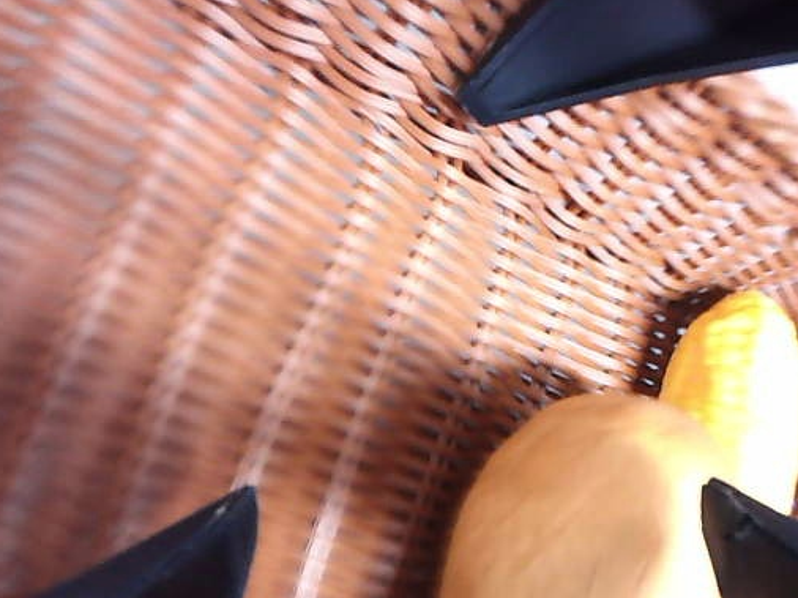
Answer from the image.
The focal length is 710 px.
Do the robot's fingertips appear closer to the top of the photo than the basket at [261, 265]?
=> No
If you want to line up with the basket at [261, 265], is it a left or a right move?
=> Left
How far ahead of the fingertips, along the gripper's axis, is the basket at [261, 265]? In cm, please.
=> Approx. 6.4 cm
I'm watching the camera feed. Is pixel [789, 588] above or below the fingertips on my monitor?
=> Below
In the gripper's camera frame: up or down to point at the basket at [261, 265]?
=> Up
